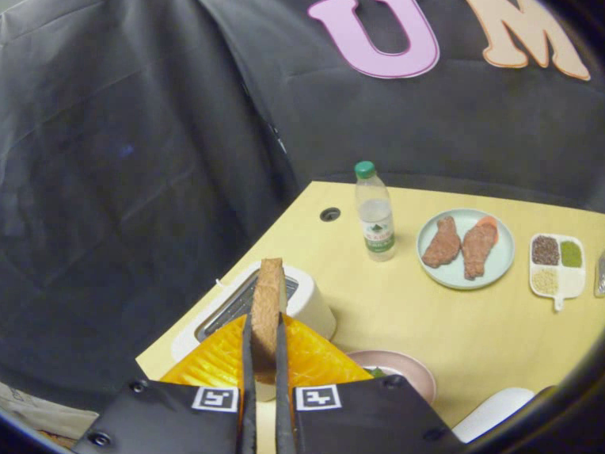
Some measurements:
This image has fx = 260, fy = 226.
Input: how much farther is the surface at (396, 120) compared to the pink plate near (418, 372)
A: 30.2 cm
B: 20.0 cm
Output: A
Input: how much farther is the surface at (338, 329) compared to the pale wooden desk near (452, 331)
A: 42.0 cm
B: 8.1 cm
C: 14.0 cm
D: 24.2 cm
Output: B
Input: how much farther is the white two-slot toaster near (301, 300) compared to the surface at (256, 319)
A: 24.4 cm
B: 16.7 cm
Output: B
